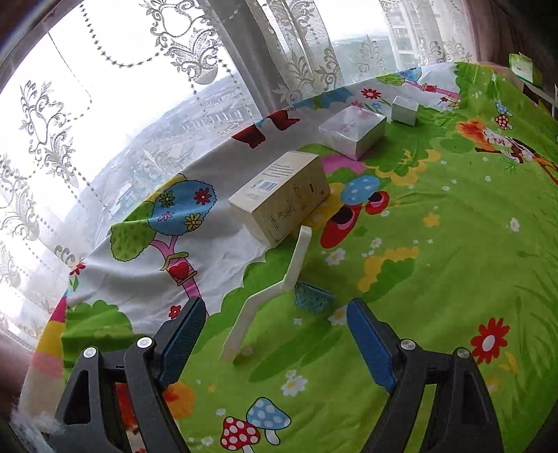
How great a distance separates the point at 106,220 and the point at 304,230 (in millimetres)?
308

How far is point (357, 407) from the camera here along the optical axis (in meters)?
0.102

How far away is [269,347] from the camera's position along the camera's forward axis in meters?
0.156

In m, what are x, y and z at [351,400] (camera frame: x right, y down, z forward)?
(0.050, 0.105, 0.107)

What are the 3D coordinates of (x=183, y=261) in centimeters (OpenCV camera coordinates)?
(-11.0, 2.4, 24.0)

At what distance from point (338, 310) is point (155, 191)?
27.7cm

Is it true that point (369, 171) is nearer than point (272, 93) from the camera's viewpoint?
Yes

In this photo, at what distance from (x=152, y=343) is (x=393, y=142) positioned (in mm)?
347

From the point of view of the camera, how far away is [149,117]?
0.747 ft

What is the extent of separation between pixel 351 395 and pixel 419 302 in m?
0.082

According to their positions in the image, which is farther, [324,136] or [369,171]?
[324,136]

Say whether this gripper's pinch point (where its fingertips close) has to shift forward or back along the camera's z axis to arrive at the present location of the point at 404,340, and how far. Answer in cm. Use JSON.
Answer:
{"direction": "back", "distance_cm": 6.0}

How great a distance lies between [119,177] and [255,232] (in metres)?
0.225

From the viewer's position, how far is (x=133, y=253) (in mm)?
242

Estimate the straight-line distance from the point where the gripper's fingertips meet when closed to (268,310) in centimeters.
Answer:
5.3

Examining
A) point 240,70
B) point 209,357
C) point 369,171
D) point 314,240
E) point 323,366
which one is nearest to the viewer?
point 323,366

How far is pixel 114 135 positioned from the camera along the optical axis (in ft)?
0.689

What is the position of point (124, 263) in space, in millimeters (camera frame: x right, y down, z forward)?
(-198, 30, 231)

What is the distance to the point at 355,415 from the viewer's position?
99 millimetres

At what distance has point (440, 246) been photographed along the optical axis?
0.477ft

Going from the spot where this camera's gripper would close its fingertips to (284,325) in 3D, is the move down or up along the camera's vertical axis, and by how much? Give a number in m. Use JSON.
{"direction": "down", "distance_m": 0.033}

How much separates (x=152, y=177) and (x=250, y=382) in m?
0.292

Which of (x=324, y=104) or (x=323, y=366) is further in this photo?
(x=324, y=104)

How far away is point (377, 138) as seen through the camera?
26.2 cm

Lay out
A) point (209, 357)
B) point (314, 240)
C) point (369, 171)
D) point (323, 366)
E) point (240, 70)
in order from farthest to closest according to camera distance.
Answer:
1. point (240, 70)
2. point (369, 171)
3. point (314, 240)
4. point (209, 357)
5. point (323, 366)

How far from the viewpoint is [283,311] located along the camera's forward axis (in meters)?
0.172

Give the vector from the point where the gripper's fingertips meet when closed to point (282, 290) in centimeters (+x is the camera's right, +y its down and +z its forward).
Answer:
(0.5, -0.2, 1.1)
